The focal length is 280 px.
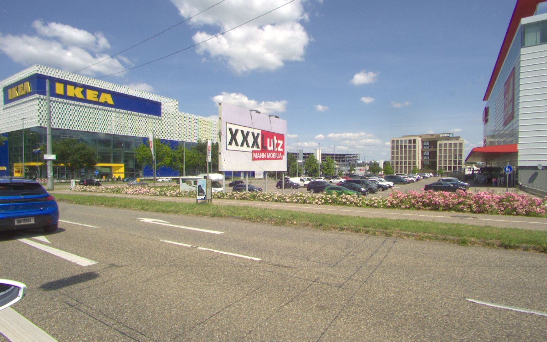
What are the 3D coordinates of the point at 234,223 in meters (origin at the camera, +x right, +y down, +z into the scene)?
(-1.31, 1.50, 9.30)

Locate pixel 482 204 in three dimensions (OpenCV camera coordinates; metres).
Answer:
(7.58, 0.98, 10.17)

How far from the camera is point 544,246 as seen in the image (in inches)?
226

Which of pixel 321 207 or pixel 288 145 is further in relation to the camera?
pixel 288 145

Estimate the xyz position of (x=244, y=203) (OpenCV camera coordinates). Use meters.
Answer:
(-1.48, 1.33, 14.21)

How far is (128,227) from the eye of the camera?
849 cm

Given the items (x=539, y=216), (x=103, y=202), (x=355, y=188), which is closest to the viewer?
(x=539, y=216)

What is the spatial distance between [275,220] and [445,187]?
118ft

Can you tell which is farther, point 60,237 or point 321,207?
point 321,207

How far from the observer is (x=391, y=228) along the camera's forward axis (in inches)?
295

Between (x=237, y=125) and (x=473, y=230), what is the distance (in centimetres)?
1489

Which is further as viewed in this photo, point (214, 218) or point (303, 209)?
point (303, 209)

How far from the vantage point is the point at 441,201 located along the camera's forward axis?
10896 millimetres

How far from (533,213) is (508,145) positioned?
4334cm

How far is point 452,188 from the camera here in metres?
36.6

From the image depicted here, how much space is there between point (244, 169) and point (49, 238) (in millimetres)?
13430

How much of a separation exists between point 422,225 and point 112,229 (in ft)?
28.7

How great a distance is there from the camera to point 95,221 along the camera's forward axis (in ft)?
31.8

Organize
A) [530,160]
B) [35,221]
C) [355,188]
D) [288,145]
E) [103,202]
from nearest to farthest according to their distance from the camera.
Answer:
[35,221], [103,202], [288,145], [355,188], [530,160]

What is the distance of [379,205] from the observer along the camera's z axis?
12.2m

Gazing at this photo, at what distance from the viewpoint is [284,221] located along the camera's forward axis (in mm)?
9023

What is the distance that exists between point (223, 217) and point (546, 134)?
5182 centimetres

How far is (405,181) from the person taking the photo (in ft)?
202
